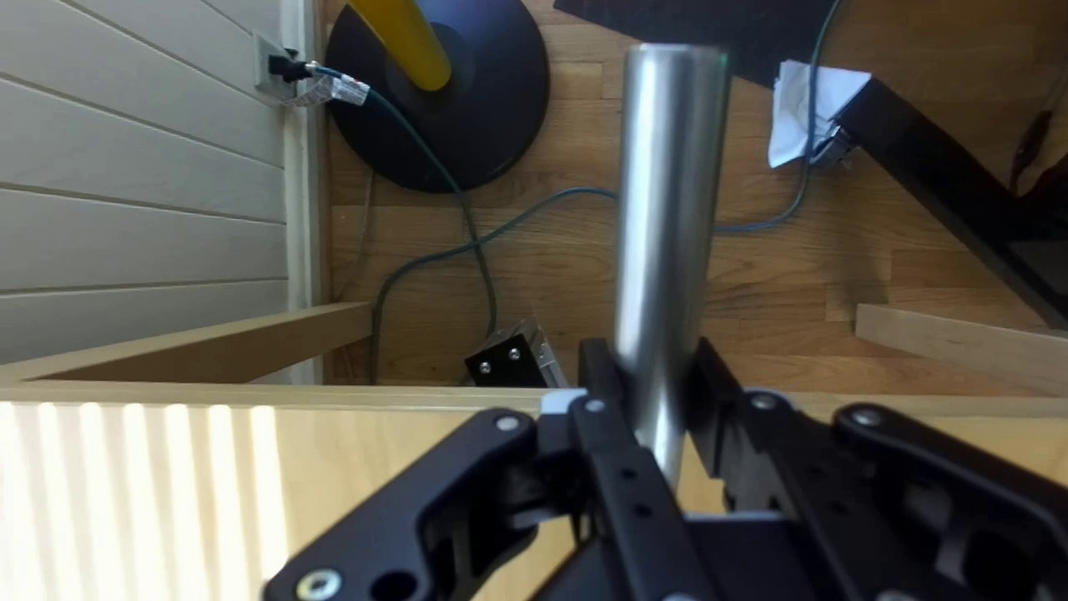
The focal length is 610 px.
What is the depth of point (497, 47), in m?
0.927
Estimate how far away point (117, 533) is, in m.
0.260
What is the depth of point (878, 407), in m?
0.121
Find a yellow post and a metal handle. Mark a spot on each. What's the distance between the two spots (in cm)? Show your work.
Yellow post: at (424, 51), depth ≈ 77.6 cm
Metal handle: at (677, 84), depth ≈ 12.9 cm
Gap across the image ≈ 32.5 cm
Depth gap = 77.6 - 12.9 = 64.7 cm
Total distance = √(gap across the image² + depth gap²) = √(32.5² + 64.7²) = 72.4 cm
